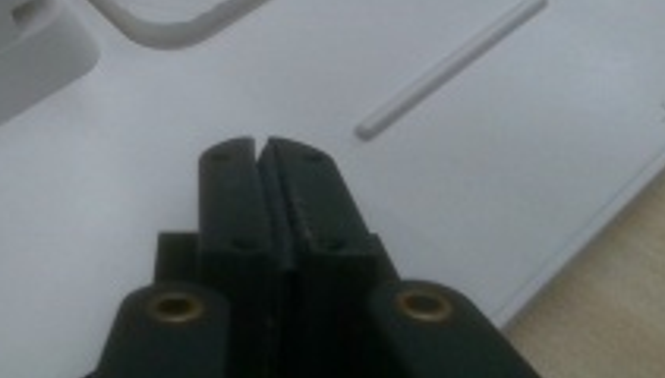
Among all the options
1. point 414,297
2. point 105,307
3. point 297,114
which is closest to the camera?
point 414,297

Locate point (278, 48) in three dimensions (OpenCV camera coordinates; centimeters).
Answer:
(-1.1, -2.8, 13.7)

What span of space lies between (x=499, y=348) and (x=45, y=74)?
0.095 m

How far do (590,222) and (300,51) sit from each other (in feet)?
0.196

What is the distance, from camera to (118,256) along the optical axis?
0.360 ft

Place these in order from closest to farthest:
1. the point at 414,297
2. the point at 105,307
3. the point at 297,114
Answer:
the point at 414,297, the point at 105,307, the point at 297,114

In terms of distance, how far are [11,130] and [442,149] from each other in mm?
79

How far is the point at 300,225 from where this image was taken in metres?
0.079

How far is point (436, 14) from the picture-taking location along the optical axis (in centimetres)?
14.7

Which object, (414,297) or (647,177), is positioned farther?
(647,177)

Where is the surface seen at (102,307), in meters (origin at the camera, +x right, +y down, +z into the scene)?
(-0.036, 0.019, 0.105)

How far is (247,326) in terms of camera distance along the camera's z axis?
0.244 ft

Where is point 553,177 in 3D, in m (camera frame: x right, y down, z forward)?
(0.037, -0.002, 0.129)

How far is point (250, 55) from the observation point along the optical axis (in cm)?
13.5

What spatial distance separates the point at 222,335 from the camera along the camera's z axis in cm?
6.4

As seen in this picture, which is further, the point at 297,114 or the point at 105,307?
the point at 297,114

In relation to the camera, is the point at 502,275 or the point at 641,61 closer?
the point at 502,275

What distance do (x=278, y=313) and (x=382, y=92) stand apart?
0.067 meters

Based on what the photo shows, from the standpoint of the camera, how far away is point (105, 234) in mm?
112

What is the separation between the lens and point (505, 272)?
0.388ft

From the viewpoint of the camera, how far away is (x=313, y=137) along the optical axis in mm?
127

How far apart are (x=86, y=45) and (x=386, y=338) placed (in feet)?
0.296

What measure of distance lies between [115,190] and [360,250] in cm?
5.8
